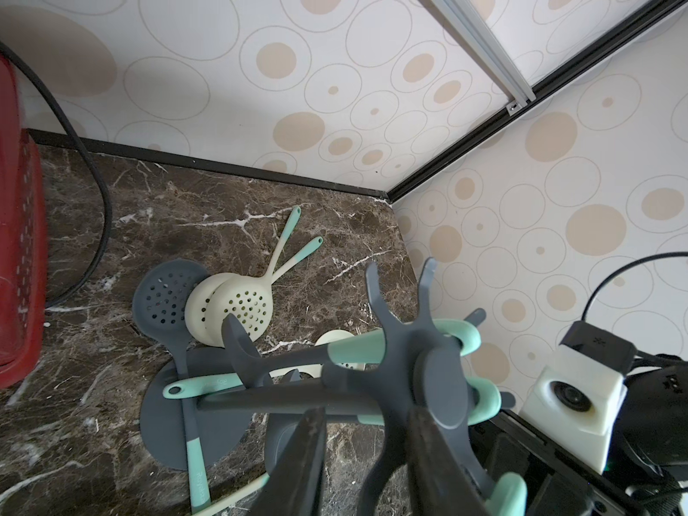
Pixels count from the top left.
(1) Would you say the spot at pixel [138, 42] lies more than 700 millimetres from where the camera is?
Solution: Nope
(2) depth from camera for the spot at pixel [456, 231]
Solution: It's 819 millimetres away.
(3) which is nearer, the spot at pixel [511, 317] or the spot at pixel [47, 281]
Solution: The spot at pixel [47, 281] is nearer.
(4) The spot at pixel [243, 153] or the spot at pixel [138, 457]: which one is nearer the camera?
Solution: The spot at pixel [138, 457] is the nearer one.
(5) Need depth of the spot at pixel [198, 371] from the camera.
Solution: It's about 413 millimetres away.
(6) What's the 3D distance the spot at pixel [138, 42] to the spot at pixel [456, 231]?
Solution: Best guess: 752 millimetres.
